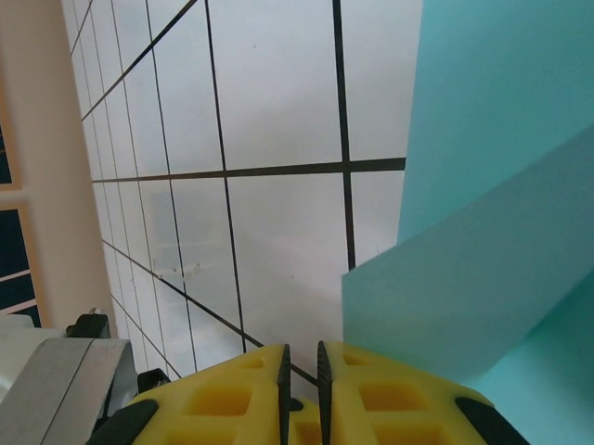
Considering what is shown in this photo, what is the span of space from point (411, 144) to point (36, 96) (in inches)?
27.37

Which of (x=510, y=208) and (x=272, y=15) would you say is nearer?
(x=510, y=208)

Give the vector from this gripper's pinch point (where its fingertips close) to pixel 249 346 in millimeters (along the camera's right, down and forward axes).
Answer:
(-31, 40, 134)

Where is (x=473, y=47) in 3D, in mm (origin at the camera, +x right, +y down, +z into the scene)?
(45, -45, 92)

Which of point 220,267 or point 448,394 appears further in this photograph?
point 220,267

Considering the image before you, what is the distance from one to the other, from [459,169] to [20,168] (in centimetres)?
70.4

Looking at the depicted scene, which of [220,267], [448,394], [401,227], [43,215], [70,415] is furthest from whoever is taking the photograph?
[43,215]

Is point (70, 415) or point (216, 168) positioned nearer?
point (70, 415)

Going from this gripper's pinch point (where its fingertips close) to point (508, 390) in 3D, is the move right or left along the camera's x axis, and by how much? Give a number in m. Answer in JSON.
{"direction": "right", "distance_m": 0.056}

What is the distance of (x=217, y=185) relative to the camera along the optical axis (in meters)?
0.22

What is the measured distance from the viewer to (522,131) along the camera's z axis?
0.09 m

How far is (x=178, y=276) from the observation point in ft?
1.04

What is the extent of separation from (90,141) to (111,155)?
0.14m

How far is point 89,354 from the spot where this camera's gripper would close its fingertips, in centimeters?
5.8

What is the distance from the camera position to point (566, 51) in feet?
0.25

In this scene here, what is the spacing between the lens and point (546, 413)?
0.09m

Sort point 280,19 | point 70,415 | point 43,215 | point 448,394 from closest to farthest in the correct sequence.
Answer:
point 448,394, point 70,415, point 280,19, point 43,215

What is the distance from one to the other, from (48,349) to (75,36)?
57.9 cm

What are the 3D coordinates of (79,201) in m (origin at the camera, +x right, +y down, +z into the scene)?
(-0.382, -0.044, 0.639)

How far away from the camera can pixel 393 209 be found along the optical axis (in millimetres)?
121

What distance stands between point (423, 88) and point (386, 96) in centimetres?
1.3

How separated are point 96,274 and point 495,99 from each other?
28.29 inches

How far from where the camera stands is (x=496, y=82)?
0.09 m

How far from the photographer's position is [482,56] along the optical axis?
9.0 centimetres

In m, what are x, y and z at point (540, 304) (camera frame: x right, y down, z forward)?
(0.060, 0.019, 0.089)

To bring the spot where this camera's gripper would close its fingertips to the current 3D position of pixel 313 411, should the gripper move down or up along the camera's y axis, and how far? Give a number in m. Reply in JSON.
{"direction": "down", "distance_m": 0.041}

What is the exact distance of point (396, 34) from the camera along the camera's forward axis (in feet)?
0.35
